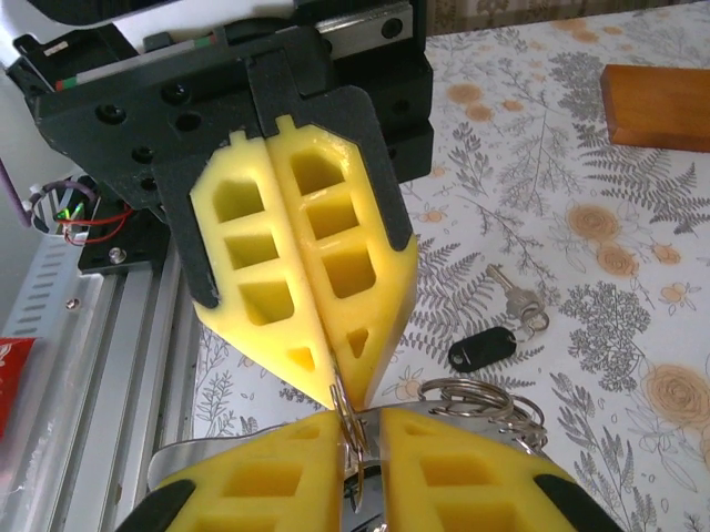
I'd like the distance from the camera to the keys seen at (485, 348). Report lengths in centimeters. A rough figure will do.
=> 29 cm.
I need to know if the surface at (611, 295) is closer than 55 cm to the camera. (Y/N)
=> Y.
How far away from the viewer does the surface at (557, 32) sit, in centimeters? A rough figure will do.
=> 56 cm.
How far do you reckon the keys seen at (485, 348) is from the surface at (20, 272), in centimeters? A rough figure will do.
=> 39 cm.
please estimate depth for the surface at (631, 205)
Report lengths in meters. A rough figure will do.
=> 0.37 m.
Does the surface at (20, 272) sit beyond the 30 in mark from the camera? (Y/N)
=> N.
